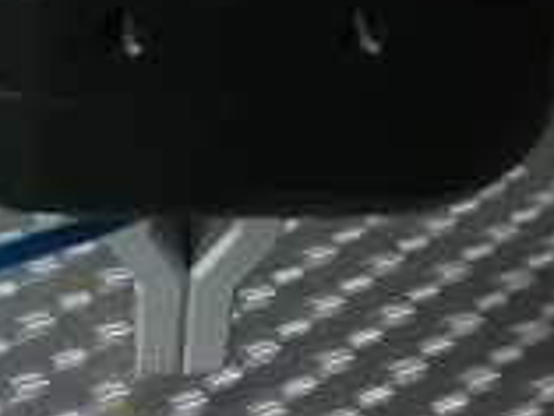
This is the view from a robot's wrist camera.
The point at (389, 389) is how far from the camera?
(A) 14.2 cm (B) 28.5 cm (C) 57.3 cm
B
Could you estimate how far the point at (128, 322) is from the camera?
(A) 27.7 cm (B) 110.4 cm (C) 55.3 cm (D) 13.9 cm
A
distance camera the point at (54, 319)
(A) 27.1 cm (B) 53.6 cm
A
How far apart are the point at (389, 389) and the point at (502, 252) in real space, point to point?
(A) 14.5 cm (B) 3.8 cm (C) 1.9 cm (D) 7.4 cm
D
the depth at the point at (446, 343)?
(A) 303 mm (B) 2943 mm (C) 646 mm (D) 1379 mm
A
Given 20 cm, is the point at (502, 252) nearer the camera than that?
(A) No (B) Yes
A
